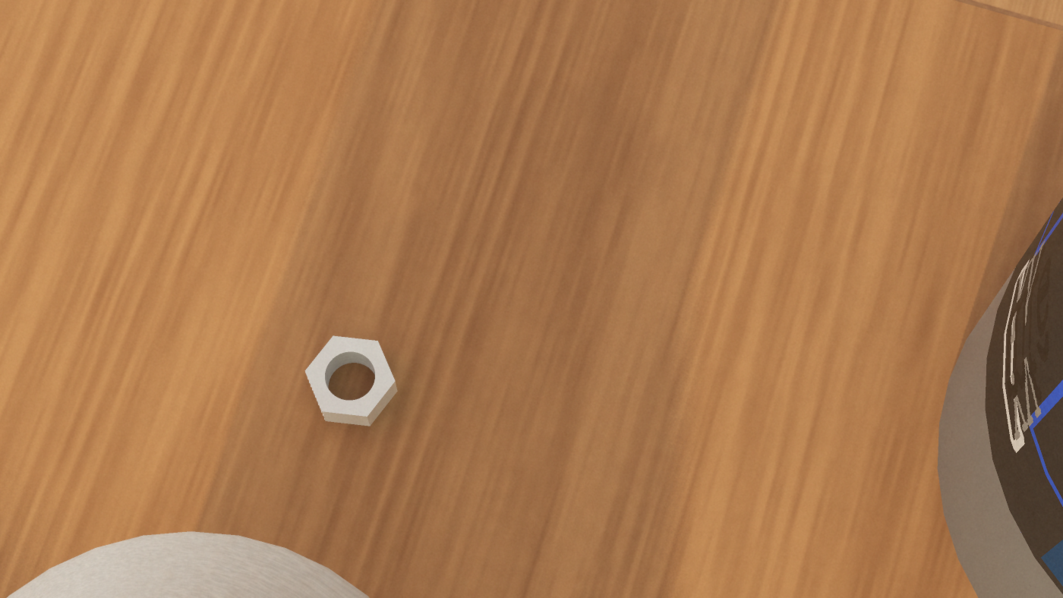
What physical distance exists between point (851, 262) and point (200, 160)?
0.112 m

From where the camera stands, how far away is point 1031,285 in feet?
0.984

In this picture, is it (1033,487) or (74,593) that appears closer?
(74,593)

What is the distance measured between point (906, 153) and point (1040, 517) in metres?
0.090

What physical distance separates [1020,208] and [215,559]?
0.186 meters

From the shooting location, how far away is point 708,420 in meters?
0.364

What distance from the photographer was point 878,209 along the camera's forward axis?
0.375 meters

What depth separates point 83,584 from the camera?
234mm

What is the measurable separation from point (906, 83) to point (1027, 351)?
0.097 m

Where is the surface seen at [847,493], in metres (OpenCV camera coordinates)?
(0.052, 0.032, 0.361)

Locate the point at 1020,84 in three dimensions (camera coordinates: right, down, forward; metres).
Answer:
(0.084, -0.037, 0.382)

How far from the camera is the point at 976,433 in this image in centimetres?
33.1

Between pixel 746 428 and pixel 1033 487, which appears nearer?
pixel 1033 487

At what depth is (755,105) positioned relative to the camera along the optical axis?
381mm

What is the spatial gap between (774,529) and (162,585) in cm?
15.2

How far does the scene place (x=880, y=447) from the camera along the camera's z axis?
14.30 inches

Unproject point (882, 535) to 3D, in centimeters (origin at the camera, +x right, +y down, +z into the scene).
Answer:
(5.7, 3.8, 35.9)

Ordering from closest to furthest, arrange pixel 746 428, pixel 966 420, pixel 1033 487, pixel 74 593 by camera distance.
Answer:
pixel 74 593, pixel 1033 487, pixel 966 420, pixel 746 428

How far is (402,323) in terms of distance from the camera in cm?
36.9

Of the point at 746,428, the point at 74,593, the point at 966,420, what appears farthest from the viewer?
the point at 746,428

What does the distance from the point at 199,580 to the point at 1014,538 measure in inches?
5.52

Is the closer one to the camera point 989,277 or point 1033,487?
point 1033,487

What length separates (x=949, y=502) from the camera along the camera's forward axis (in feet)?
1.163
